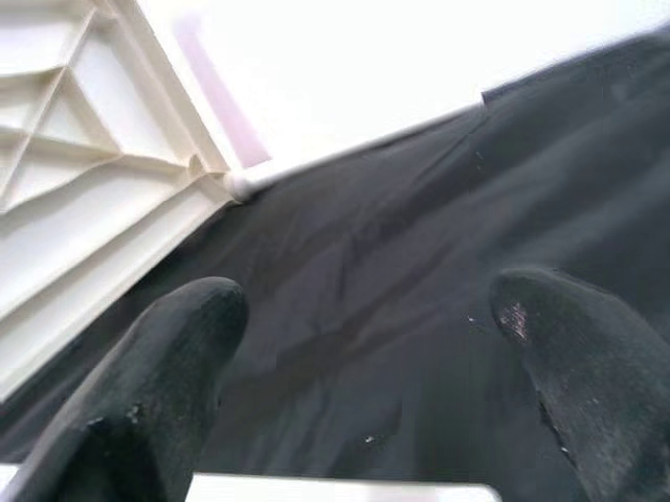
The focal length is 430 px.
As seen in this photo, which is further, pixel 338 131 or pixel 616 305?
pixel 338 131

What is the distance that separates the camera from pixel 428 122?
0.487 meters

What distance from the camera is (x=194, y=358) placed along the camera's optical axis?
0.072 metres

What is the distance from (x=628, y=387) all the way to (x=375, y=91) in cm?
58.5

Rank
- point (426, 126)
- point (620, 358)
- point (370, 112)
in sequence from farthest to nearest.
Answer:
point (370, 112)
point (426, 126)
point (620, 358)

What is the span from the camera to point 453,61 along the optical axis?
53.8 centimetres

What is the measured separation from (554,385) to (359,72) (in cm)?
57.9

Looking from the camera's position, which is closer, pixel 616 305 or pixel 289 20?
pixel 616 305

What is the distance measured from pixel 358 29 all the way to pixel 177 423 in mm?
594

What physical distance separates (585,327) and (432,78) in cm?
54.5

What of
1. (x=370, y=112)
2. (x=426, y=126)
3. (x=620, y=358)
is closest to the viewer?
(x=620, y=358)

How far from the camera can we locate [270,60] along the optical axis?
2.098 feet

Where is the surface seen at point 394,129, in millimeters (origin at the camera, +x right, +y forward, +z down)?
(73, 512, -136)

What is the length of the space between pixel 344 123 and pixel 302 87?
8.5 centimetres

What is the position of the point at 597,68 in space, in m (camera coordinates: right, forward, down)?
(0.247, 0.396, -0.163)

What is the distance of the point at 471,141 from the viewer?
1.243 ft

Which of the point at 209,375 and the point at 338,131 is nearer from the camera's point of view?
the point at 209,375

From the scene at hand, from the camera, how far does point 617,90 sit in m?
0.337

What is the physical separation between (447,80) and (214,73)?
1.226 ft

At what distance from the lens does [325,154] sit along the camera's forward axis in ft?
1.810

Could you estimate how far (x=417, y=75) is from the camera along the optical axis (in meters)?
0.565

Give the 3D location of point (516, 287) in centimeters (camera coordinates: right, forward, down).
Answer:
(4.0, 9.3, 1.0)

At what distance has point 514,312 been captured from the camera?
93mm
